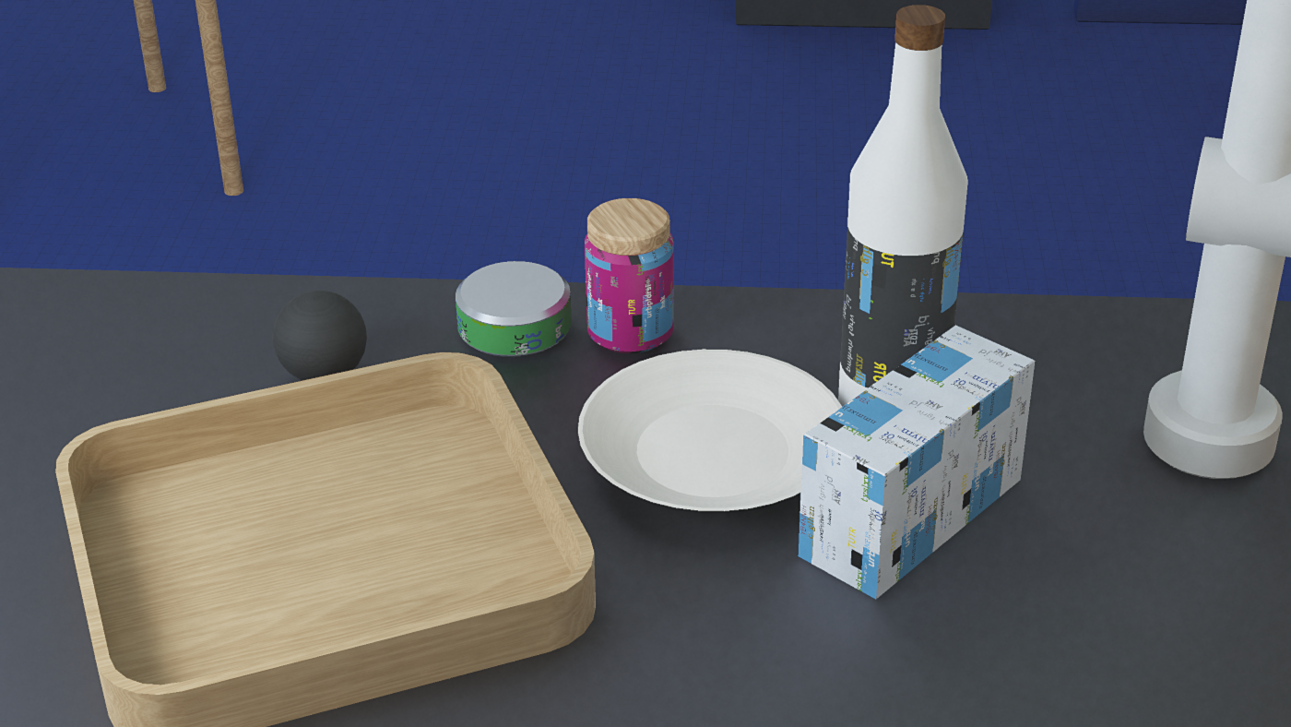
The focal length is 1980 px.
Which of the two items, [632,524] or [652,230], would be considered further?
[652,230]

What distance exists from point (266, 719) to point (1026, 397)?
20.48 inches

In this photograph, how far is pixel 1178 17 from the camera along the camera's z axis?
10.969 feet

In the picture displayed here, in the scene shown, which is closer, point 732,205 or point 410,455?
point 410,455

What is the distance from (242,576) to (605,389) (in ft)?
0.93

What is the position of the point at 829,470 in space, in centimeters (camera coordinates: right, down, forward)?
(11.2, 6.6, 121.0)

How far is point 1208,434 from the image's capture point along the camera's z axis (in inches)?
51.65

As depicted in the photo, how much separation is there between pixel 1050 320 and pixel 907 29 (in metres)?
0.35

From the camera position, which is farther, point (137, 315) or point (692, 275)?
point (692, 275)

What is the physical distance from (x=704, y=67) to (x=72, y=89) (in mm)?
1023

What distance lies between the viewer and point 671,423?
138.0 centimetres

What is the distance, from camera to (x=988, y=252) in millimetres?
2761

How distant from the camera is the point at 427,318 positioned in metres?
1.50

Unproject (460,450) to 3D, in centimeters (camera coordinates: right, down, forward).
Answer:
(-12.7, 6.0, 135.9)

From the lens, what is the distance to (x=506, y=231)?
282.3 cm

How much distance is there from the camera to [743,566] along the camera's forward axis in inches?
49.65

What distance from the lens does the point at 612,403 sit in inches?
54.23
